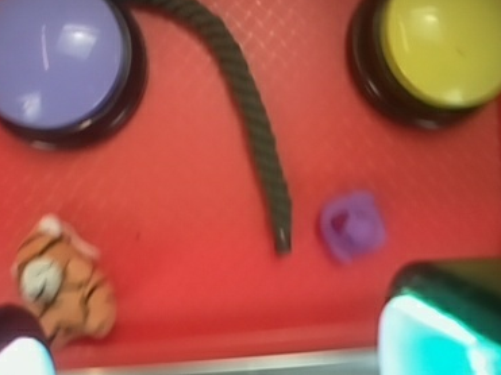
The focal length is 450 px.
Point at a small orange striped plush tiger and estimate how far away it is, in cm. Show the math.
Pixel: (65, 289)
Edge pixels: (38, 223), (84, 335)
Apparent size = √((84 − 38)² + (335 − 223)²) = 121 px
True size ≈ 6.0 cm
Distance from the camera = focal length × true size ÷ apparent size = 450 × 6.0 ÷ 121 = 22.3 cm
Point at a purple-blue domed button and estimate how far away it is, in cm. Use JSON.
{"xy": [50, 39], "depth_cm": 20.7}
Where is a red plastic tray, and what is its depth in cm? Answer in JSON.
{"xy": [165, 194], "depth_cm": 24.3}
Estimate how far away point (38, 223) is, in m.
0.24
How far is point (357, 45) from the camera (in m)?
0.23
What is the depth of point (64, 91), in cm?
20.9
